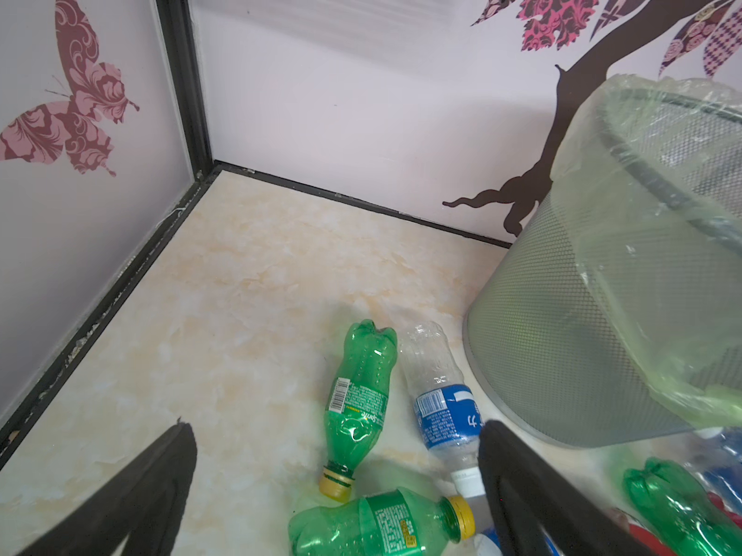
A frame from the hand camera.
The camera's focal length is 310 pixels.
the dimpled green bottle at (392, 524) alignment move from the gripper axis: 1.9 in to the right, 7.9 in down.
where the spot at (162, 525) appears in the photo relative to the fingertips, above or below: Below.
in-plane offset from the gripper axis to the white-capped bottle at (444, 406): 4.5 in to the right, 6.8 in down.
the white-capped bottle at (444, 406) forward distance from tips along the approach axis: 6.2 in.
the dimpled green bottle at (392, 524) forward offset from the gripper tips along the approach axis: 2.9 in.
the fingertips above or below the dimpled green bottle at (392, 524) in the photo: Above.
